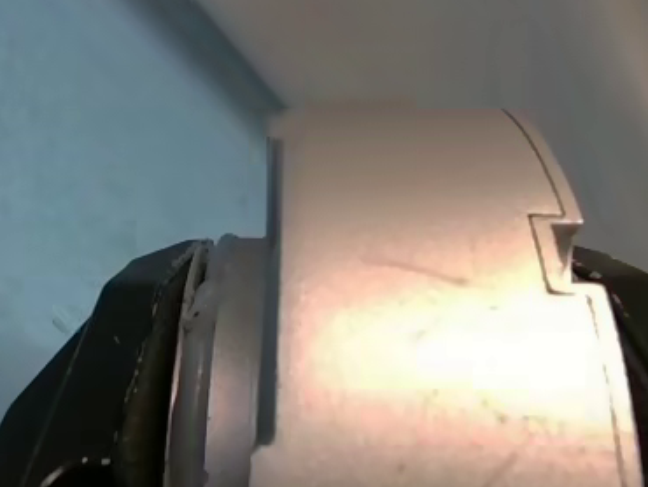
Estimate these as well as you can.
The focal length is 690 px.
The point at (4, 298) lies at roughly 23 centimeters from the camera.
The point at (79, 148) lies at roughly 33 centimeters from the camera.
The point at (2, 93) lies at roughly 29 centimeters from the camera.
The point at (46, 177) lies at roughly 29 centimeters from the camera.
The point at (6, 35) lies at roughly 32 centimeters from the camera.
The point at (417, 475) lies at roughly 6 centimeters from the camera.
